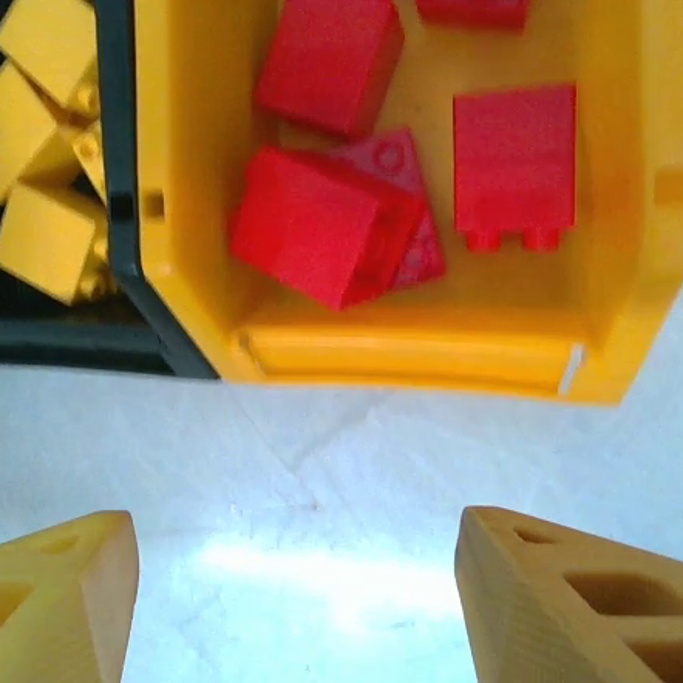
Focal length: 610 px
gripper opening for the red lego at (513, 135)	1.2 in
